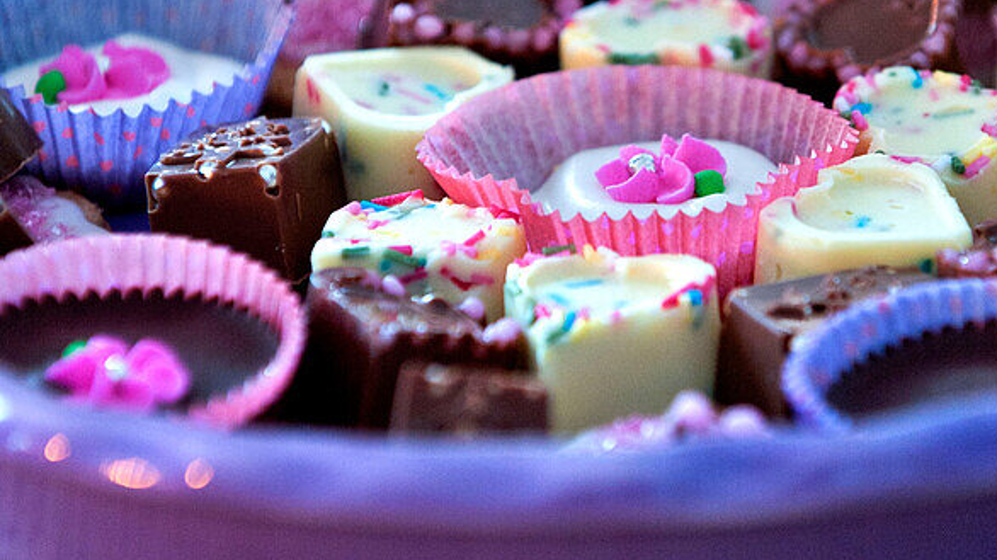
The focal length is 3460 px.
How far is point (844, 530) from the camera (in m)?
0.336
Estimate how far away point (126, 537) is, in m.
0.344
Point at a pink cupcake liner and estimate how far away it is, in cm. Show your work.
Location: (623, 116)
Edge pixels: (421, 154), (854, 154)
Size in the image = 854 - 421 = 433 px
True size: about 5.4 cm
Distance = focal length * true size / size in the image = 3460 * 5.4 / 433 = 43.2 cm
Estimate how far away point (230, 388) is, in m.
0.375
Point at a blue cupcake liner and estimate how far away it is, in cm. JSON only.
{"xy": [960, 314], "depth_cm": 37.2}
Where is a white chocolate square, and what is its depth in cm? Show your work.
Location: (860, 220)
Edge pixels: (757, 240), (953, 201)
Size in the image = sqrt((953 - 757)^2 + (240 - 201)^2) = 200 px
True size: about 2.3 cm
Distance = focal length * true size / size in the image = 3460 * 2.3 / 200 = 39.8 cm
